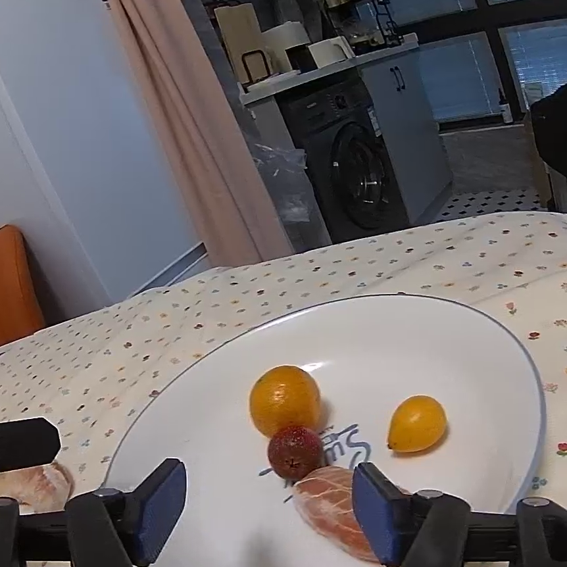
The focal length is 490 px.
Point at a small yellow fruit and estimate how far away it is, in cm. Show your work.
Location: (416, 423)
Opposite edges: (417, 395), (417, 454)
Size in the image = 454 - 395 = 59 px
True size ≈ 2.6 cm
Distance from the camera = focal length · true size / size in the image = 490 · 2.6 / 59 = 21.6 cm
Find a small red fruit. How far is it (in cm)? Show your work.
Location: (294, 450)
Opposite edges: (271, 466), (319, 438)
Size in the image = √((319 - 271)² + (466 - 438)²) = 56 px
True size ≈ 2.5 cm
Distance from the camera = focal length · true size / size in the image = 490 · 2.5 / 56 = 21.9 cm
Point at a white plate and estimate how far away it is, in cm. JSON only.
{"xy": [450, 354], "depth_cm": 23.5}
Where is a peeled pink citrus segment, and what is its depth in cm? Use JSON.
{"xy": [325, 502], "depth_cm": 18.1}
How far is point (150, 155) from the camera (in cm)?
114.3
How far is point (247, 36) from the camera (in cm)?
146.4
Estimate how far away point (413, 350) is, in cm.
25.3
